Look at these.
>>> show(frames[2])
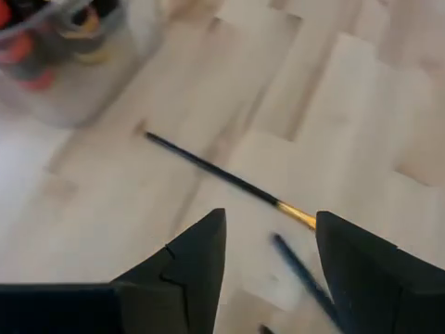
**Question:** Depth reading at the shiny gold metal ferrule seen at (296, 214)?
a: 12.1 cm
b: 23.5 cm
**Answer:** b: 23.5 cm

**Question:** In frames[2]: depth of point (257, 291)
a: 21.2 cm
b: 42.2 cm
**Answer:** a: 21.2 cm

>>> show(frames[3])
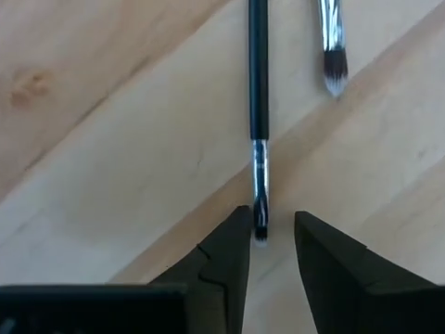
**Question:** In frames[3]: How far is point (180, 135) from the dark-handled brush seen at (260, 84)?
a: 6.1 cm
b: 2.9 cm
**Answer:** b: 2.9 cm

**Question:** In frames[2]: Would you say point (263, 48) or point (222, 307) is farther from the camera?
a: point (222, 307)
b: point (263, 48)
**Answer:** b: point (263, 48)

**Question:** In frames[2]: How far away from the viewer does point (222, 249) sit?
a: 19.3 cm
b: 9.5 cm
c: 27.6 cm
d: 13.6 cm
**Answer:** b: 9.5 cm

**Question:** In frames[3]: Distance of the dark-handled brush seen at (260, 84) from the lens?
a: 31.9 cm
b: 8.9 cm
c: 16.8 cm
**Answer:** b: 8.9 cm

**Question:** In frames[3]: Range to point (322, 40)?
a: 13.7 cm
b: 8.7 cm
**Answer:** b: 8.7 cm

